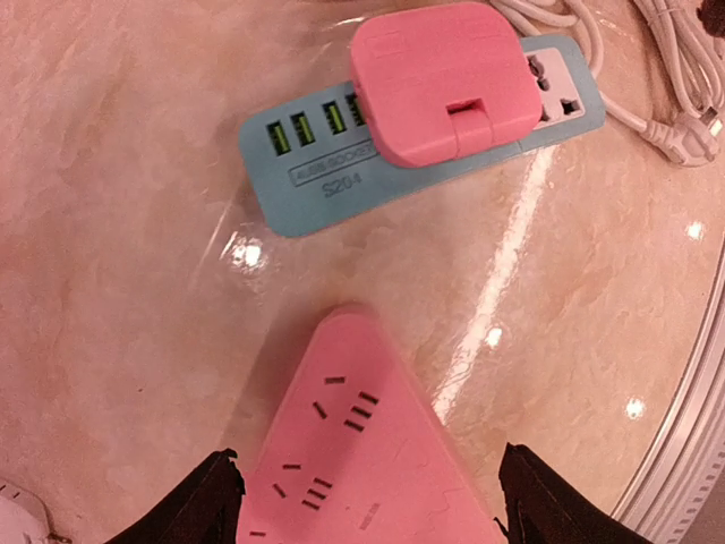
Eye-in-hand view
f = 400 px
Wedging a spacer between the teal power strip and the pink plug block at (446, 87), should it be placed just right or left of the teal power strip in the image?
right
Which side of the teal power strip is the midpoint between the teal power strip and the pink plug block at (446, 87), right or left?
right
